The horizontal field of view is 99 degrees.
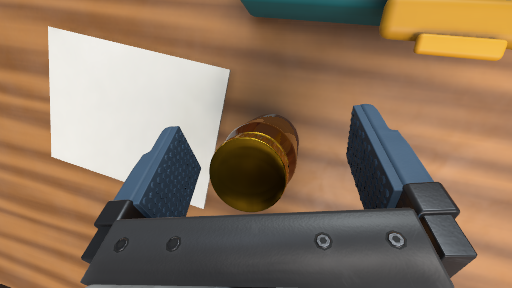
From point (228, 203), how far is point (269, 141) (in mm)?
46

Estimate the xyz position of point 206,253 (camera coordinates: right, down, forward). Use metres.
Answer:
(-0.014, 0.031, 0.061)

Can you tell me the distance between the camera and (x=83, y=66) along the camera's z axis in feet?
0.815

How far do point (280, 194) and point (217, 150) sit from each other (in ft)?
0.147

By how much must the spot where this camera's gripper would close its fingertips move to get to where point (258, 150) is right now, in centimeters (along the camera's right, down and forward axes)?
(-0.4, 0.5, -0.8)

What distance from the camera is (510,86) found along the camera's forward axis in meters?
0.174

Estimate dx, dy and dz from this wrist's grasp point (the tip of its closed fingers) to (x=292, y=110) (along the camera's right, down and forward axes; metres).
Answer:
(0.030, -0.031, 0.082)

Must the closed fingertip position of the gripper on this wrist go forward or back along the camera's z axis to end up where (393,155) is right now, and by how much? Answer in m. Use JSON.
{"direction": "back", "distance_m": 0.050}

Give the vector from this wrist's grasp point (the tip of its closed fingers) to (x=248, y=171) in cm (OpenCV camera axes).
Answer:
(-1.0, 1.8, -0.4)

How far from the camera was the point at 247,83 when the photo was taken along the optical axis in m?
0.217

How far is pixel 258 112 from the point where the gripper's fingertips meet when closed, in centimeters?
9.5

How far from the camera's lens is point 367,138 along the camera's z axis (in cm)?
9.4

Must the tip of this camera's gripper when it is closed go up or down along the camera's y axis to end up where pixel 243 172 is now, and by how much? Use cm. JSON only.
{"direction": "down", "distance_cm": 1.8}

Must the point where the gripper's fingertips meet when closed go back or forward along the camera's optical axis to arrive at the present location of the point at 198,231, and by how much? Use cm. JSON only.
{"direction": "back", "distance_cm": 6.5}

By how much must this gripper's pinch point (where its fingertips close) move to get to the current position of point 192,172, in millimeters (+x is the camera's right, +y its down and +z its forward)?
(-46, 20, 6)

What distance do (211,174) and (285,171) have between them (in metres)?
0.045

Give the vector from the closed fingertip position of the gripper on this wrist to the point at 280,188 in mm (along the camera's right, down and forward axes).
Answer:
(8, 27, -6)

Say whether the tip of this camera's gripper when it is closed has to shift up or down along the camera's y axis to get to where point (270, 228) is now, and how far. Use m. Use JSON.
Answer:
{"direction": "down", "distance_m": 0.026}

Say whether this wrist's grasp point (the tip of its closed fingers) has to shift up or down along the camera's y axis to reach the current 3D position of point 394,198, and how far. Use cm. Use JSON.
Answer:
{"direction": "down", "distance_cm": 2.1}

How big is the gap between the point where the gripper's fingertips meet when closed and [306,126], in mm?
95
